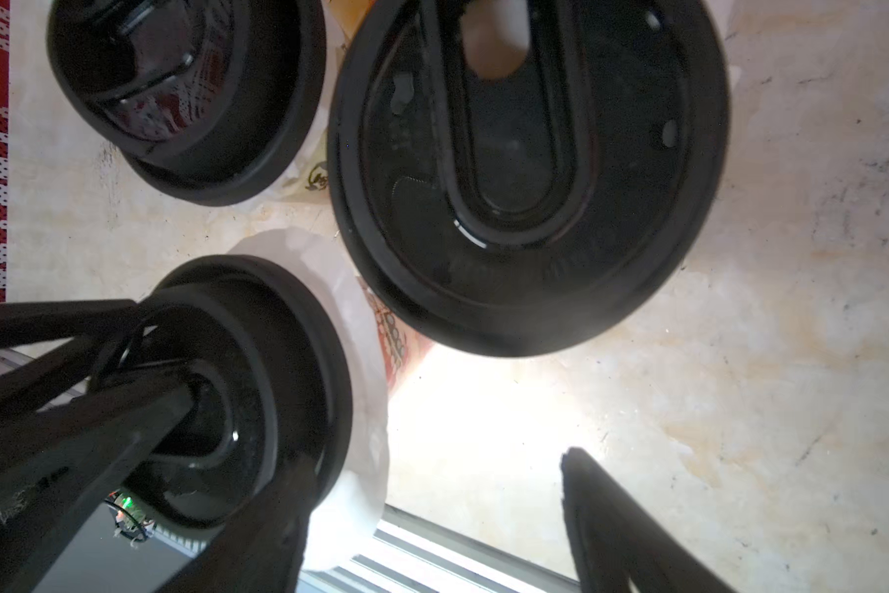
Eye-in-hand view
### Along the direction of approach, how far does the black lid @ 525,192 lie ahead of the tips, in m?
0.009 m

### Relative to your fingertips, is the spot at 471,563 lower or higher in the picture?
Lower

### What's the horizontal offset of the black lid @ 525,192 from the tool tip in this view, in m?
Right by 0.019 m

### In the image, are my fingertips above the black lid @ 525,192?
No

